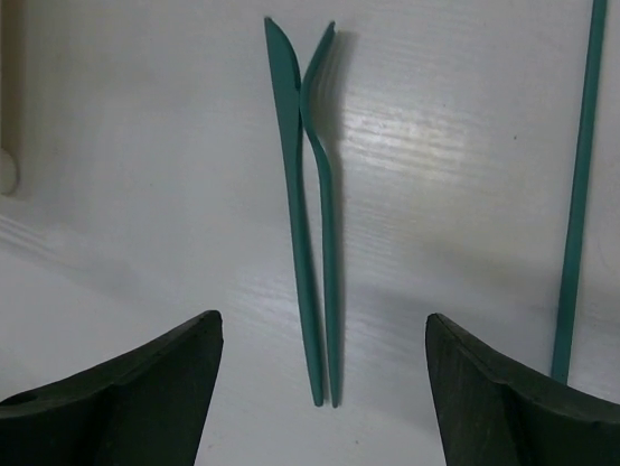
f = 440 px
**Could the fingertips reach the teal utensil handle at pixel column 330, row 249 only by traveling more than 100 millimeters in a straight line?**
No.

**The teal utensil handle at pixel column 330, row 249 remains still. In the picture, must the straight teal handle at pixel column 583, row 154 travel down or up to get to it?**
Down.

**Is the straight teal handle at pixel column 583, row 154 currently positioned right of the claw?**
Yes.

